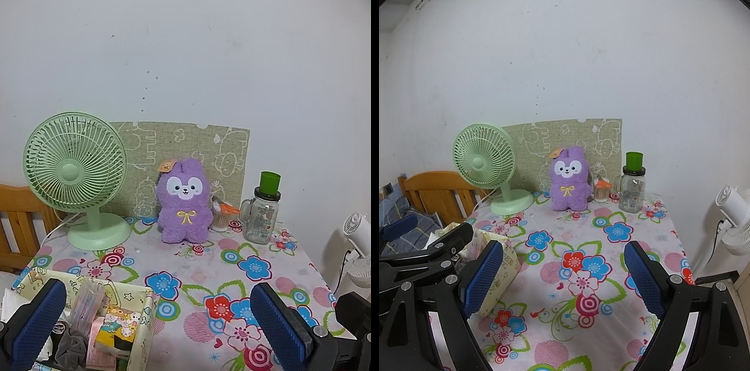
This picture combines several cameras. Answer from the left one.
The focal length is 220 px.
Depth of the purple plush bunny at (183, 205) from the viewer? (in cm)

About 50.4 cm.

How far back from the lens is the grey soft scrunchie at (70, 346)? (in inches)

About 8.7 in.

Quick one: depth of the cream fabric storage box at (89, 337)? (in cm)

About 24.8 cm.

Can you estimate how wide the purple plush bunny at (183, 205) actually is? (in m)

About 0.131 m.

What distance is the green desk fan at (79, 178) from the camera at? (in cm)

About 37.8 cm.

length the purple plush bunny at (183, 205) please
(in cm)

About 20.8 cm.

